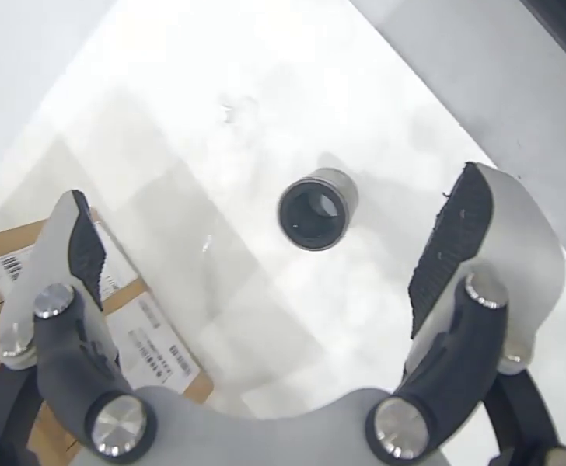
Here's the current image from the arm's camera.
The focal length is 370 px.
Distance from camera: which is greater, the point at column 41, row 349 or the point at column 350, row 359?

point at column 350, row 359

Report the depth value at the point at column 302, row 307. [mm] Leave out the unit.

357

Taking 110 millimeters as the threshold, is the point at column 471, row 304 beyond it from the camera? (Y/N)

N

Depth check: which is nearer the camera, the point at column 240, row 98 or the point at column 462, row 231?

point at column 462, row 231

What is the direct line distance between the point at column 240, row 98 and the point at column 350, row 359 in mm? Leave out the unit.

258

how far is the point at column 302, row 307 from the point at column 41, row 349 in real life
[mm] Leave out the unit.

293

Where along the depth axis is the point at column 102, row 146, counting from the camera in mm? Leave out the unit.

379

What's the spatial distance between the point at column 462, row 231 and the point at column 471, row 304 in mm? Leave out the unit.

21

